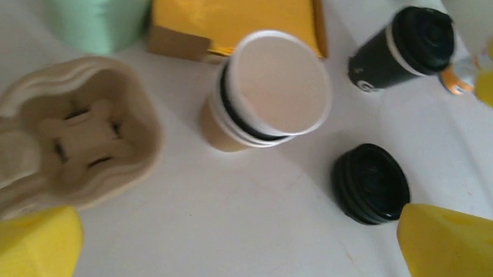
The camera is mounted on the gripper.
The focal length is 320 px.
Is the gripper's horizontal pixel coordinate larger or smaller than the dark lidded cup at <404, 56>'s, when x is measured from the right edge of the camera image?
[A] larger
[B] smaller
A
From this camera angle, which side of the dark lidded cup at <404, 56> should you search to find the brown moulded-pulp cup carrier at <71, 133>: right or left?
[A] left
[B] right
A
